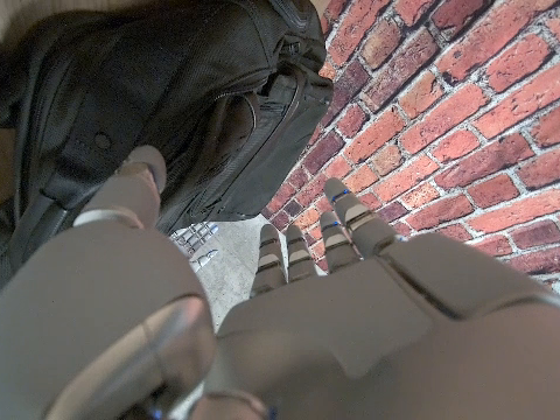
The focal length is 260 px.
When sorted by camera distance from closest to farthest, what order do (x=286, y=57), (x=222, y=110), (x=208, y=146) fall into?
(x=208, y=146), (x=222, y=110), (x=286, y=57)

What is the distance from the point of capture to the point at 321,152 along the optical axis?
0.849 m

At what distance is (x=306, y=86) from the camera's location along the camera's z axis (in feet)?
1.265

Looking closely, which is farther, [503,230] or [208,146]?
[503,230]

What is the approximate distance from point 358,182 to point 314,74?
1.625 feet

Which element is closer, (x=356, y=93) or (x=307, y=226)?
(x=356, y=93)

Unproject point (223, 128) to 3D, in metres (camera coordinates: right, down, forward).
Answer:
(-0.044, -0.058, 0.200)

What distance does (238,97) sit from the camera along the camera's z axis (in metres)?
0.222

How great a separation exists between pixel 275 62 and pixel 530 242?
751 millimetres

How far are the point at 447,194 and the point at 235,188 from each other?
577 millimetres

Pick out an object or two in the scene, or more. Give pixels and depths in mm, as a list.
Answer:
- backpack (132, 105): 191 mm

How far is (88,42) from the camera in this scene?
181 millimetres

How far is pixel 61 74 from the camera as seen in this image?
17.9 centimetres

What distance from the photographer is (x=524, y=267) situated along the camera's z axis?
0.694 m

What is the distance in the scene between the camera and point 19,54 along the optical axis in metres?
0.171

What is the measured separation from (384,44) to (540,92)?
0.296 meters

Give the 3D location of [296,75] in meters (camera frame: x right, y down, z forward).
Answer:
(0.021, -0.159, 0.341)

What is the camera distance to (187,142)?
0.641 ft
